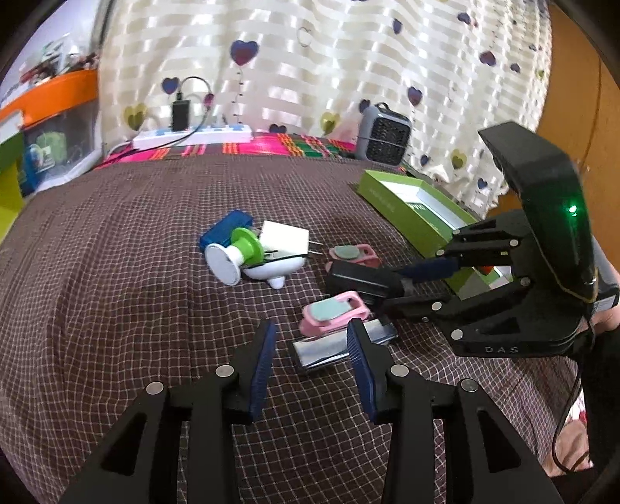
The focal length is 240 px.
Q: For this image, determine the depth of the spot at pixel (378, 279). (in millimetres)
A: about 174 mm
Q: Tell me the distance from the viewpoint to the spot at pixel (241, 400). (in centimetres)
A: about 6.6 cm
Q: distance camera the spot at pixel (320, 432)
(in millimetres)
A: about 106 mm
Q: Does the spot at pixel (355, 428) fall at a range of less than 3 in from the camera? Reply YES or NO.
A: NO
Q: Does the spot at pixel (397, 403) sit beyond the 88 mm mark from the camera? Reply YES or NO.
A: NO
